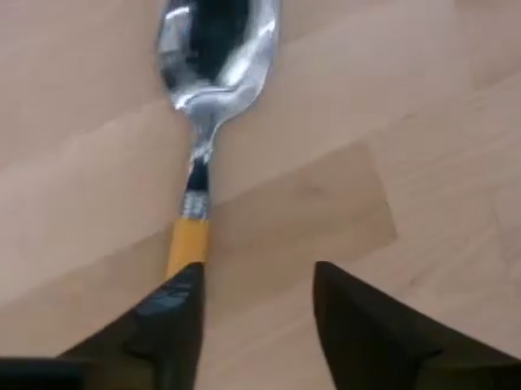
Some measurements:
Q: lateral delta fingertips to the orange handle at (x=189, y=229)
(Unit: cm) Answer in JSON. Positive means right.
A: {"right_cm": -2.2}
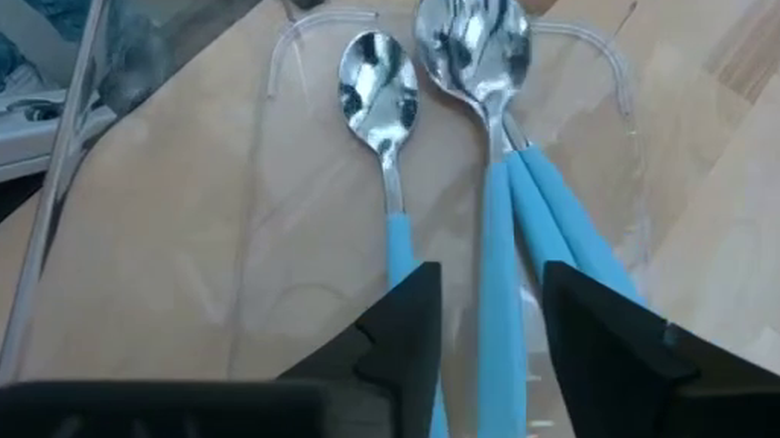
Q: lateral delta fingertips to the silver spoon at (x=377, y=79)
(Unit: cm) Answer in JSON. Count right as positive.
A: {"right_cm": -3.5}
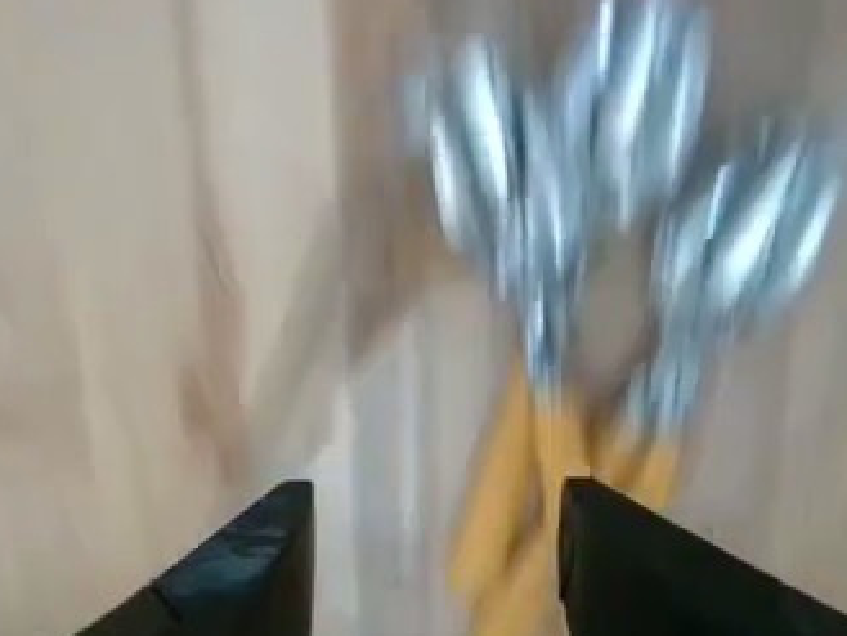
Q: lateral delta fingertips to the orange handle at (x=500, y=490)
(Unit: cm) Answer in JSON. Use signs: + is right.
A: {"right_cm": 4.0}
